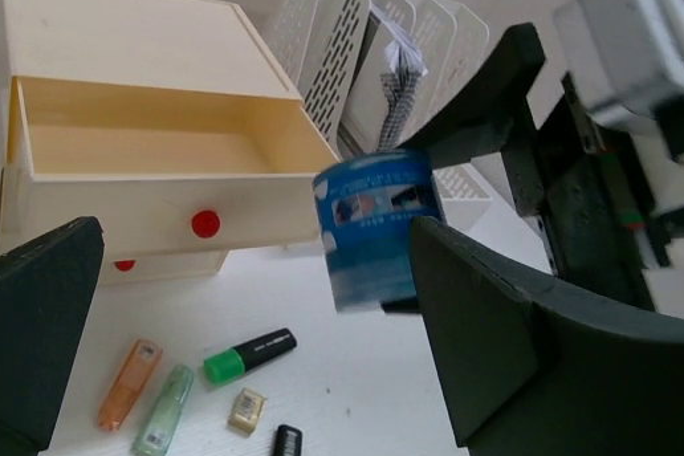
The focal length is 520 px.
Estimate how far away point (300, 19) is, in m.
0.65
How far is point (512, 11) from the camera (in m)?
0.96
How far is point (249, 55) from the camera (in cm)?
47.1
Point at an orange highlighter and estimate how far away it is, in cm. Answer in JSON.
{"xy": [129, 383], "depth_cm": 44.1}
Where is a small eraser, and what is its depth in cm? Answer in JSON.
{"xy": [248, 411], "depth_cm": 46.2}
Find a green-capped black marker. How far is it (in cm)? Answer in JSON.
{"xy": [251, 355], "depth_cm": 50.0}
